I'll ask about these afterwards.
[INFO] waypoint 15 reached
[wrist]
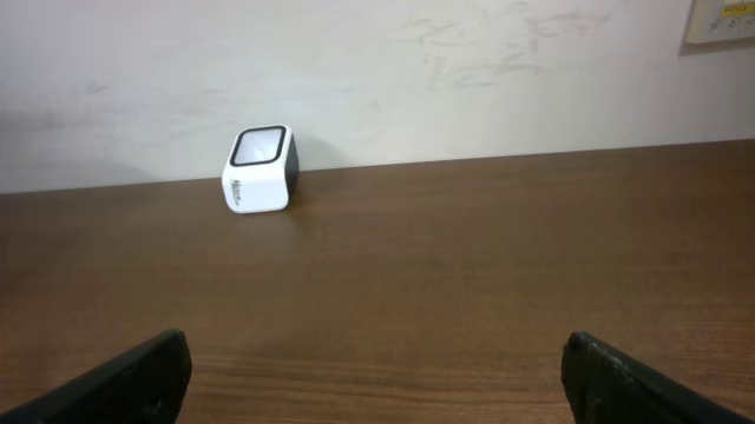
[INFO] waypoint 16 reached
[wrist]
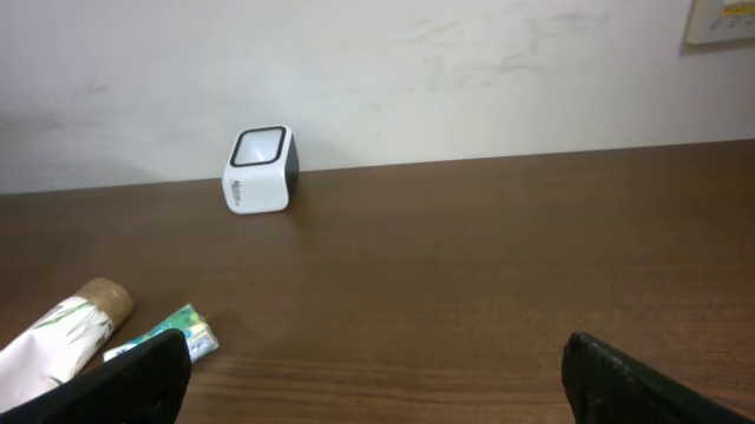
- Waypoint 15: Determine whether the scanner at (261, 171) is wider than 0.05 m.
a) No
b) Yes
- b)
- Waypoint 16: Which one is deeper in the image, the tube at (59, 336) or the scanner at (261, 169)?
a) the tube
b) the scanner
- b)
